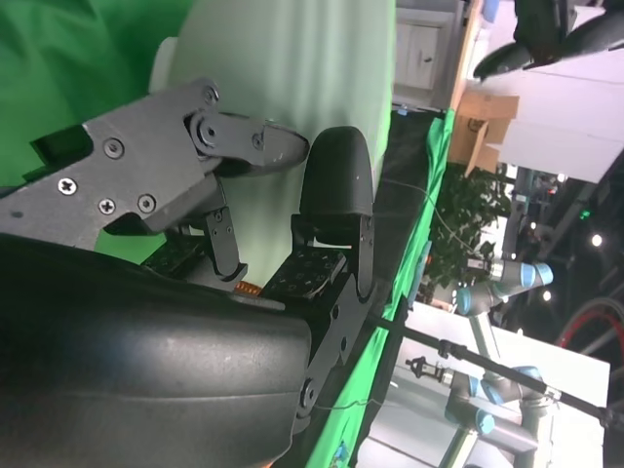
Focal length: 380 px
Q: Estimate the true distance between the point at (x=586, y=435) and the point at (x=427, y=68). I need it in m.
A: 1.98
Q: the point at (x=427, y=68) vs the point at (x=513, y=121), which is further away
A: point at (x=513, y=121)
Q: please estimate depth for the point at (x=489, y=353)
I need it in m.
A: 1.59
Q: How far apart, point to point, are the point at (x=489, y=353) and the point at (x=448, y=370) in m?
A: 0.26
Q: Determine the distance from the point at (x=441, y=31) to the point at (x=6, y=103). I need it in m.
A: 2.18
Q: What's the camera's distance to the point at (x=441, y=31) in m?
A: 1.94
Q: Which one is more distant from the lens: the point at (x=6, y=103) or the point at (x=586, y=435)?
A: point at (x=586, y=435)
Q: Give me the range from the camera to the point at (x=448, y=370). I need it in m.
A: 1.47
